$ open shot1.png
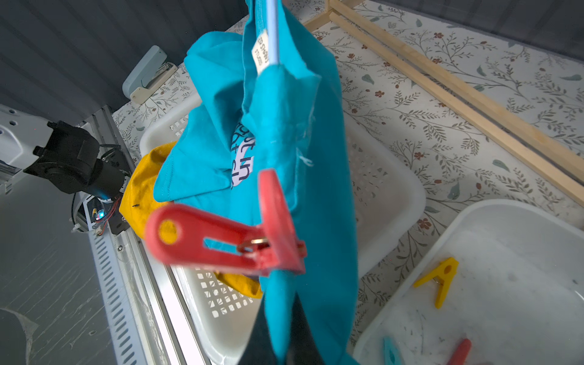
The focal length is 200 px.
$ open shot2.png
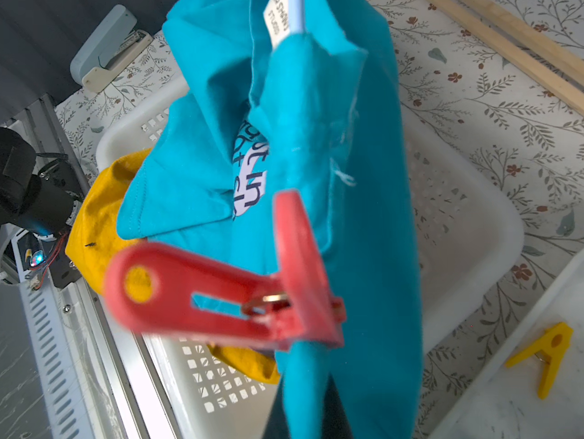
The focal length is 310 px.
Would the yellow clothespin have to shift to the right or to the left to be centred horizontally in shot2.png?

left

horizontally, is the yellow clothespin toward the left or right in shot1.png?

right

